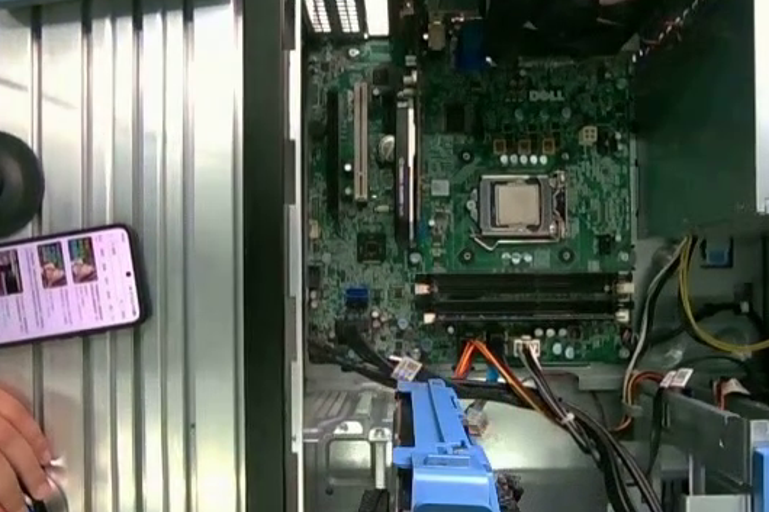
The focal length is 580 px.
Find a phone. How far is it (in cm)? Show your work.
Position in the image: (71, 283)
Opposite edges: (31, 240), (47, 338)
Size in the image = sqrt((47 - 31)^2 + (338 - 240)^2) = 99 px
Real size: about 7.6 cm
Depth = focal length * real size / size in the image = 580 * 7.6 / 99 = 44.5 cm
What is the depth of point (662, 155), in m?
0.398
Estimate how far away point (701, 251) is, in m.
0.443
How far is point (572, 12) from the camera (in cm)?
32.6
